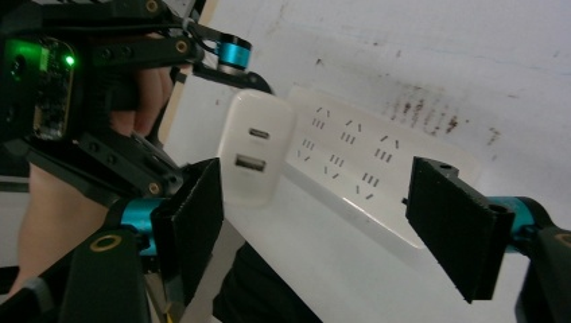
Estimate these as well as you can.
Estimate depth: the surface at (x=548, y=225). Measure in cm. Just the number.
7.2
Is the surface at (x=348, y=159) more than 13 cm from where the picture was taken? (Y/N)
Y.
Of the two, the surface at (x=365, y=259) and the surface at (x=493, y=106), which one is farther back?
surface at (x=365, y=259)
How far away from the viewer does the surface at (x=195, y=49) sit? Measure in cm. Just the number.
14.0
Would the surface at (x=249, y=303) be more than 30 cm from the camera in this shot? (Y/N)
Y.
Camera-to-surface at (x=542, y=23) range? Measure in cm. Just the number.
23.1
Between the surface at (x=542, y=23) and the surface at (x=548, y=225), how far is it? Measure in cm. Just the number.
24.5
